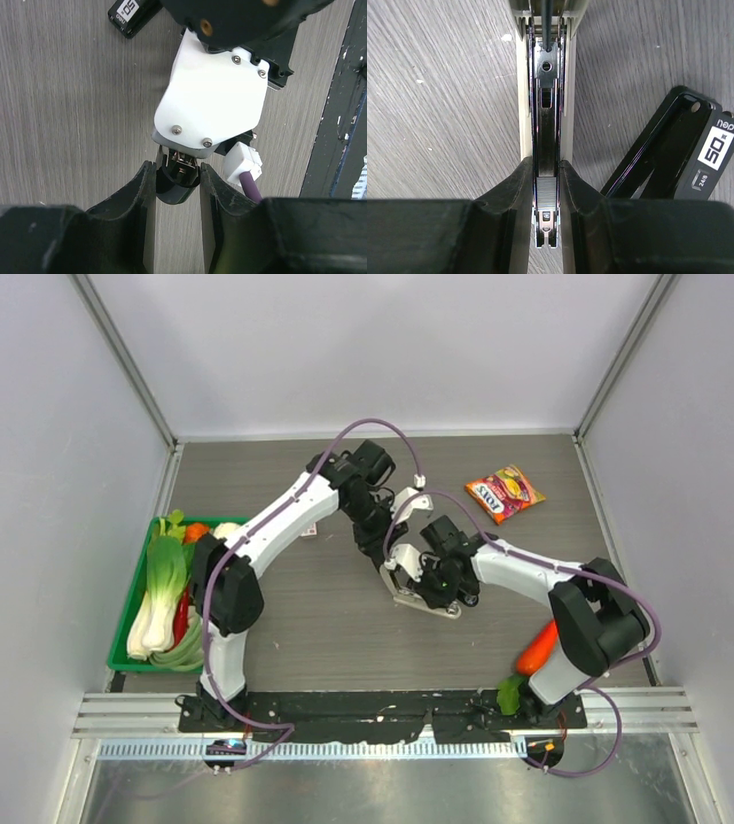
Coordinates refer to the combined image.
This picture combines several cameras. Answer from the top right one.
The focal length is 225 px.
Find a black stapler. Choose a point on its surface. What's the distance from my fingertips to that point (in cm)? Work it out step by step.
Where the fingertips would meet: pixel (546, 163), depth ≈ 14.9 cm
Black stapler: pixel (679, 153), depth ≈ 11.7 cm
Ahead = object depth - fingertip depth = 11.7 - 14.9 = -3.2 cm
Right of the fingertips ≈ 7.0 cm
Down from the fingertips ≈ -0.9 cm
Straight-line distance = sqrt(ahead^2 + right^2 + down^2) = sqrt((-3.2)^2 + 7.0^2 + (-0.9)^2) = 7.7 cm
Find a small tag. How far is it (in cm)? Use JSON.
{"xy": [700, 182], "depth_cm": 11.2}
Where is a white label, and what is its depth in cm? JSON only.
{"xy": [715, 146], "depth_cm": 10.9}
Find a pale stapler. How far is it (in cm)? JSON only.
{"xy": [546, 115], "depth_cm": 11.5}
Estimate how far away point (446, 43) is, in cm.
12.7
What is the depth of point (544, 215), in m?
0.139
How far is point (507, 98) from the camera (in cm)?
14.1
